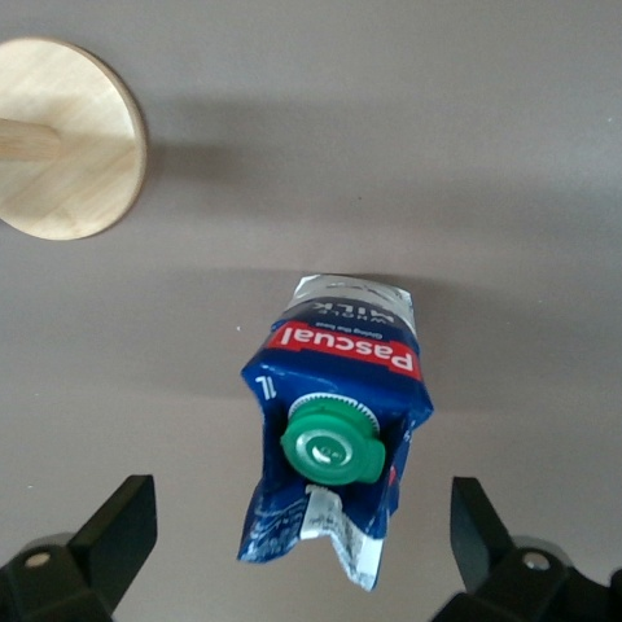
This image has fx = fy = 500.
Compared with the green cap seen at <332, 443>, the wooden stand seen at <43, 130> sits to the left in the photo.
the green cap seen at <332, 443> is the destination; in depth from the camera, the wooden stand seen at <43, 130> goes closer
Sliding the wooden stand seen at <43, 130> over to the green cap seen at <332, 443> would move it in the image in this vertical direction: down.
